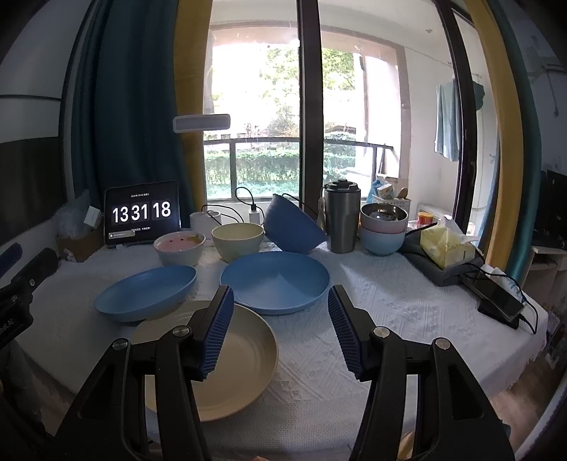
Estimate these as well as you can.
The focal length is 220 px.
Input: If you measured from the camera, how much farther would the steel tumbler at <342, 216> be than the point at <207, 287>, in m?
Output: 0.100
Input: At what distance from the camera does the tissue pack at <447, 245> appear, in m?
Output: 0.356
Input: The tablet clock at <142, 215> vs the blue plate at <145, 294>, which is nearer the lens?
Output: blue plate
Input: For my depth test, please say which of the cream plate at <243, 360> and the tipped dark blue bowl at <294, 223> is the farther object.
Output: tipped dark blue bowl
Input: In this picture, how far from the camera is the point at <364, 135>, in m?
Output: 2.104
Input: how far is it the cream plate at <243, 360> to the steel tumbler at <342, 216>
I need it in m.
Output: 0.367
Input: The point at <197, 162> closer than 1 m to the lens?
Output: yes
Input: Estimate the distance that separates the blue plate at <145, 294> and the tipped dark blue bowl at <294, 223>. I need it in m.
Output: 0.322
